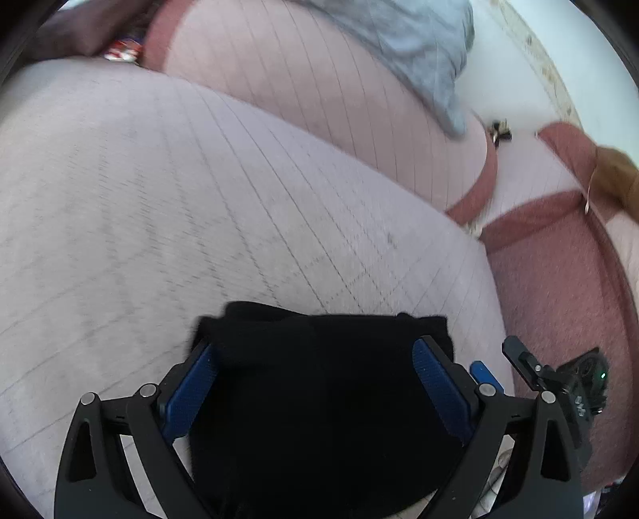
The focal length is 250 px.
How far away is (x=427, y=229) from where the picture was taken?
37.2 centimetres

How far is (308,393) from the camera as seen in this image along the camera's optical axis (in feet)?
0.447

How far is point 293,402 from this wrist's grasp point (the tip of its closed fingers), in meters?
0.049

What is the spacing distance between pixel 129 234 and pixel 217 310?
0.089m

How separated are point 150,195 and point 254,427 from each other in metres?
0.187

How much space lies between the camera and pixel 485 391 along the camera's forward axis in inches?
2.46

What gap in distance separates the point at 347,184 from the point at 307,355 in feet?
0.775

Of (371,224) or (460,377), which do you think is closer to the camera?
(460,377)

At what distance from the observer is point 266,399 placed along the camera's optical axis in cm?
12.8

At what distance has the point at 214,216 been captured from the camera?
0.604ft

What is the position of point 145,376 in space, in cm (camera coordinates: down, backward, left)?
(6.5, -11.0, 10.3)

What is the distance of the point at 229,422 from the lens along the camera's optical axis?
0.385ft

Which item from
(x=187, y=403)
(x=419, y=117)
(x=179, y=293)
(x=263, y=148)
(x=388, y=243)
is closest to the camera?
(x=187, y=403)

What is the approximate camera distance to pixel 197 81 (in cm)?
27.7

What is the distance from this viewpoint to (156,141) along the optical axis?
0.597ft

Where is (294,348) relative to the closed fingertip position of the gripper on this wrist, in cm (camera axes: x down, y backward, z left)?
(1.2, -0.6, 1.3)

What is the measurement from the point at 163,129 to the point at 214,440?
0.282 m

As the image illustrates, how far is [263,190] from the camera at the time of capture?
0.735 ft

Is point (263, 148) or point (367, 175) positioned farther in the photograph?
point (367, 175)

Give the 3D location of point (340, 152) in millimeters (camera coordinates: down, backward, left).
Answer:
(-180, -354, -35)

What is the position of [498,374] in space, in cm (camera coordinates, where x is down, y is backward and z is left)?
(18.7, -31.2, -31.6)

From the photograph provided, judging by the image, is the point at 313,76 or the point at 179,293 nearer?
the point at 179,293

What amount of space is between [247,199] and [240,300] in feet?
0.313

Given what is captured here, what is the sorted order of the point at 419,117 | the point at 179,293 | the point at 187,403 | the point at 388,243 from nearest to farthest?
the point at 187,403, the point at 179,293, the point at 388,243, the point at 419,117

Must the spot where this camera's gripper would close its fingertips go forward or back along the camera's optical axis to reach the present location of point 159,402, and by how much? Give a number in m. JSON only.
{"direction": "back", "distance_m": 0.070}

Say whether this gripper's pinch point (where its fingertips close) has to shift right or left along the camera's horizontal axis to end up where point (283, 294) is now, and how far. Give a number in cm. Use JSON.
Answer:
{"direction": "left", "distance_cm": 2.6}

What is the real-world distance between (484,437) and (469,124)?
51.9cm
